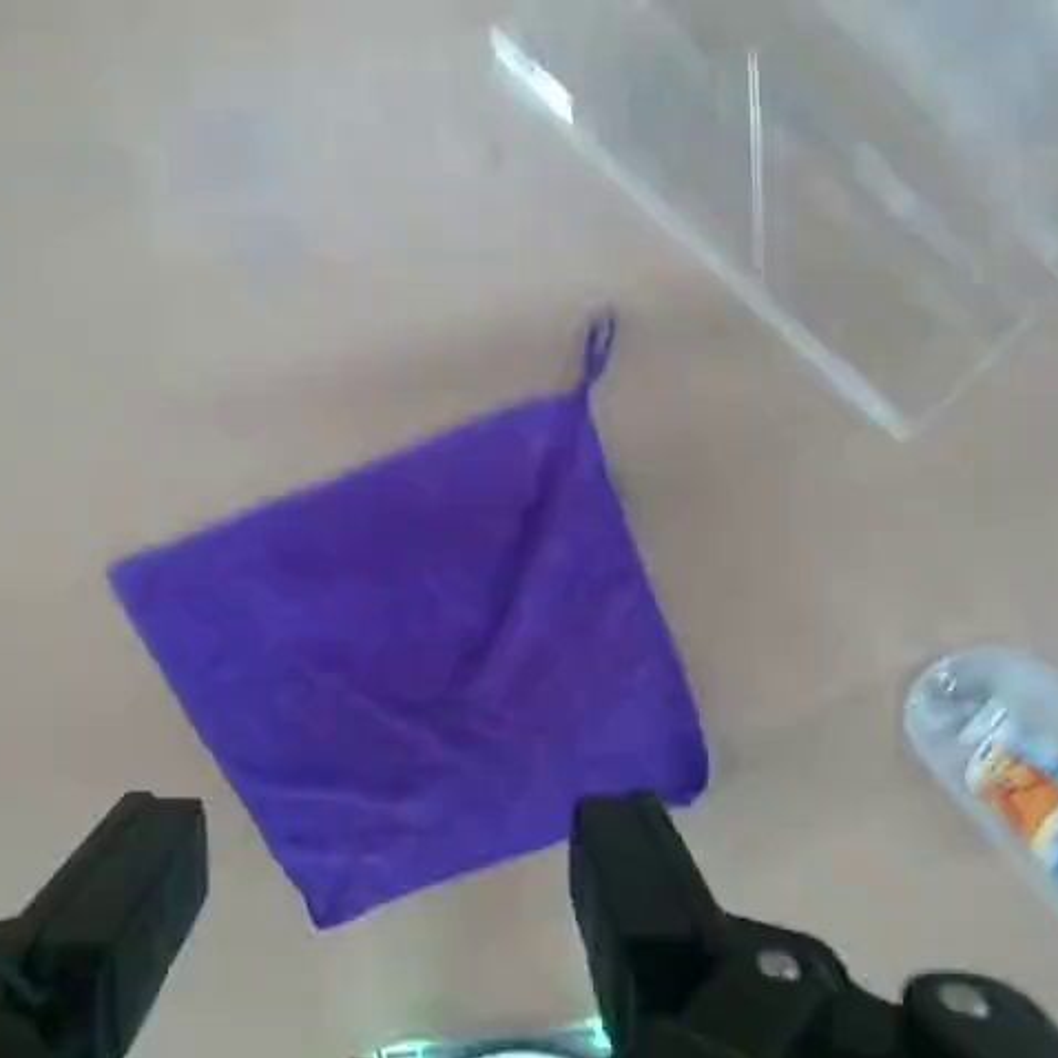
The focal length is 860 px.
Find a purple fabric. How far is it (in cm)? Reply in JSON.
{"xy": [415, 654], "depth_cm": 50.9}
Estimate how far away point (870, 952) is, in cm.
58.7
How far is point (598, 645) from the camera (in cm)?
50.5
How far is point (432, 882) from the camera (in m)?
0.571
